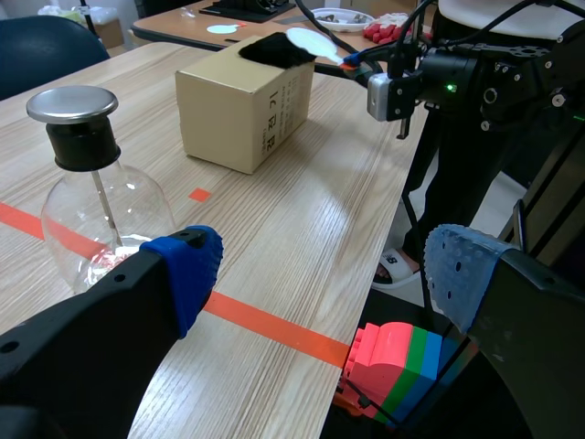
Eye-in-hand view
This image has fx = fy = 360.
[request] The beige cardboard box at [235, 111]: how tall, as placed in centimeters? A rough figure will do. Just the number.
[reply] 11
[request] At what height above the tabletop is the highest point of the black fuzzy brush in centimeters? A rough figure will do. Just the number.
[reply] 12
